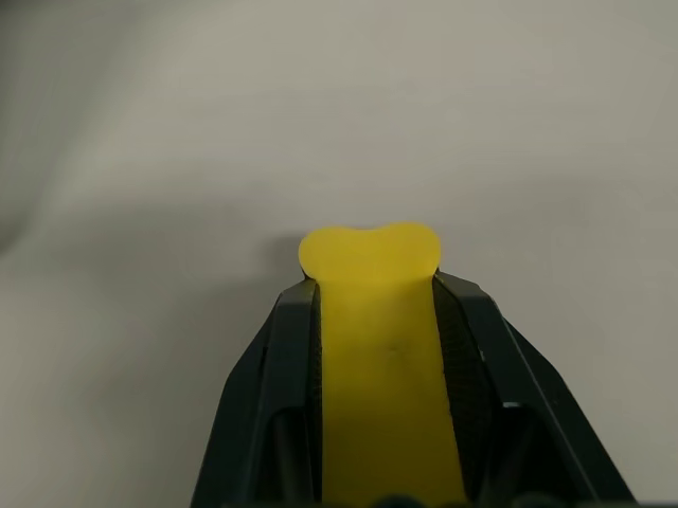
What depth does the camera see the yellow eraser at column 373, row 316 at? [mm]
91 mm
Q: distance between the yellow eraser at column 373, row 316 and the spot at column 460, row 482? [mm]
35 mm
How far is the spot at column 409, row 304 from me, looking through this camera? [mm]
92 mm
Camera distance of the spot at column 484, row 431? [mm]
64 mm
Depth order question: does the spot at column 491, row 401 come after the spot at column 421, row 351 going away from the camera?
no
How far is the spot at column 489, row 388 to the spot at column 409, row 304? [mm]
32 mm
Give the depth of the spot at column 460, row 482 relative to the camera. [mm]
75 mm
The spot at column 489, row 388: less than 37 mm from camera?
no
